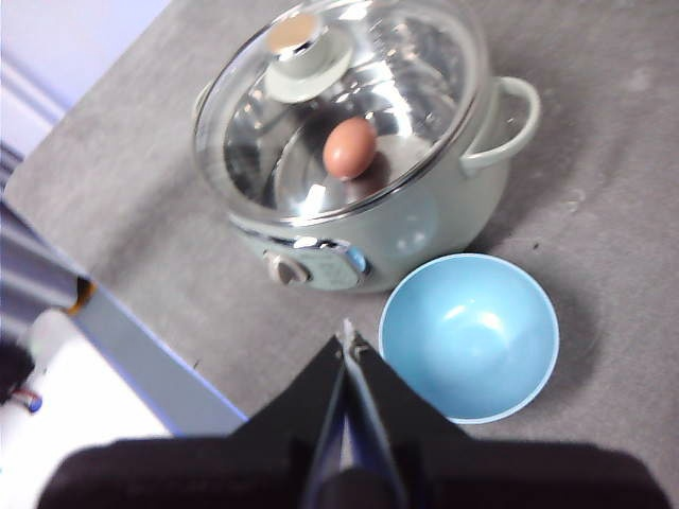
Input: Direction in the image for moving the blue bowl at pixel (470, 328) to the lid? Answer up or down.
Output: up
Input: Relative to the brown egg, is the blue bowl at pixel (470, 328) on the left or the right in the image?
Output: right
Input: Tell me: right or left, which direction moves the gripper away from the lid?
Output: left
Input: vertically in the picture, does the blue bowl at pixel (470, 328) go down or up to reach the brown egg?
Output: up
